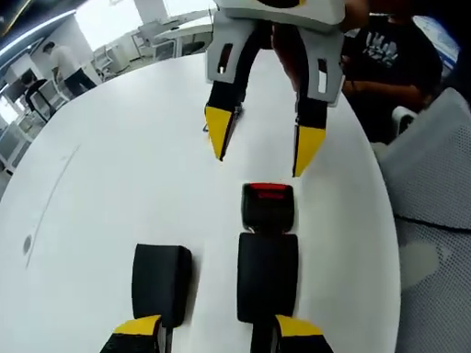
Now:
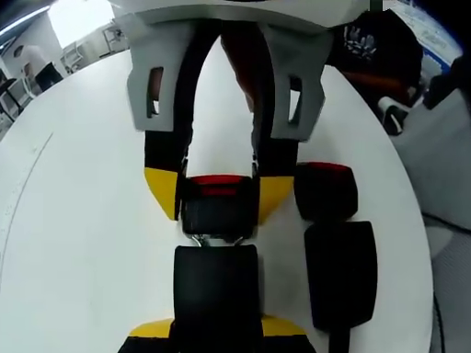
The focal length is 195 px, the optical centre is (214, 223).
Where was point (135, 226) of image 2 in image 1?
[129, 223]
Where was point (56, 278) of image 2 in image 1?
[73, 255]
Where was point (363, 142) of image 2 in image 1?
[338, 155]
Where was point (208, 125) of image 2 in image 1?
[192, 147]
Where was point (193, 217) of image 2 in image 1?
moved
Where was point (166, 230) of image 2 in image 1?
[148, 227]
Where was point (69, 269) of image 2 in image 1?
[82, 250]
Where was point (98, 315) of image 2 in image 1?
[97, 283]
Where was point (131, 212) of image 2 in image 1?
[128, 213]
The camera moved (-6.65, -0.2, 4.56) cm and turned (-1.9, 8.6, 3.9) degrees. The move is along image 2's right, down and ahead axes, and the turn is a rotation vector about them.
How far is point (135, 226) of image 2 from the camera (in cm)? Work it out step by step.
Match in image 1: (129, 223)
Lens distortion: too large to triangulate
Estimated depth ≈ 15.5 cm
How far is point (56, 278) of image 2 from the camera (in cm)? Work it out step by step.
Match in image 1: (73, 255)
Lens distortion: too large to triangulate
Estimated depth ≈ 14.2 cm
